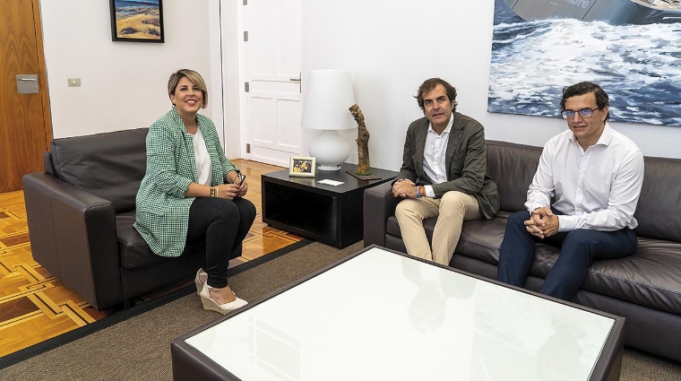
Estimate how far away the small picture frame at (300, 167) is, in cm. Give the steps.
Endpoints: (289, 168), (316, 168)
True size ≈ 18.5 cm
Size in the image = 316 - 289 = 27 px
Focal length ≈ 510 px
Depth = focal length · true size / size in the image = 510 · 18.5 / 27 = 349.4 cm
